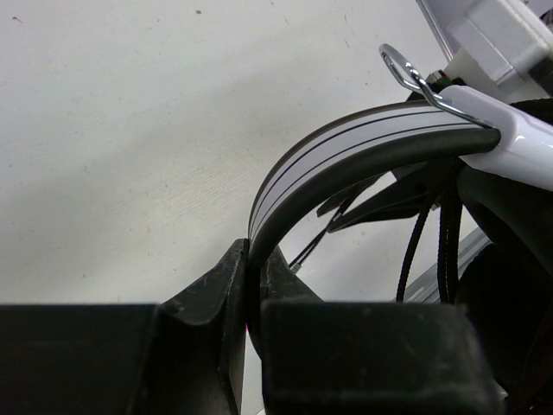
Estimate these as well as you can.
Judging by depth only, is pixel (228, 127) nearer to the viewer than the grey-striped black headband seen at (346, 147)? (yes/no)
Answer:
No.
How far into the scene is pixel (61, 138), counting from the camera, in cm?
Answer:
About 37.0 centimetres.
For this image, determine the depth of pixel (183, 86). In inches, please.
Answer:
Pixel (183, 86) sits about 16.8 inches away.
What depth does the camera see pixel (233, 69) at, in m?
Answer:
Depth: 0.454 metres.
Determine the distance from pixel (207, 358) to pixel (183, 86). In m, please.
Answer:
My estimate is 0.426 metres.
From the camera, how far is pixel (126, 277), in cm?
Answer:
Pixel (126, 277) sits about 37.7 centimetres away.
